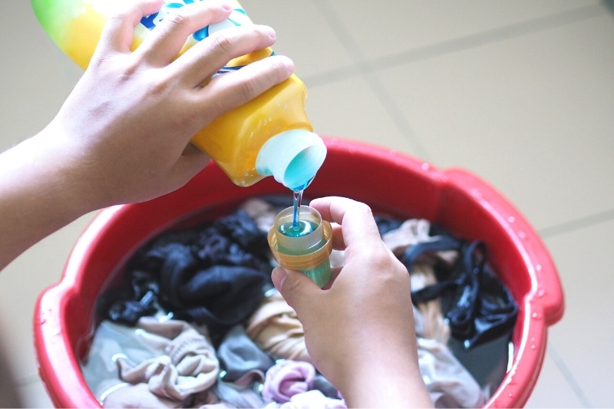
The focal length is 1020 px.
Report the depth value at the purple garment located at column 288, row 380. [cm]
108.0 cm, roughly.
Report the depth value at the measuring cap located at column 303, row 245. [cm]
86.0 cm, roughly.
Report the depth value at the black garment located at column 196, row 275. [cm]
116.4 cm, roughly.
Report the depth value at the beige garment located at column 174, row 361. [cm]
109.9 cm, roughly.
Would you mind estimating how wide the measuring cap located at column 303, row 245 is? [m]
About 0.055 m across.
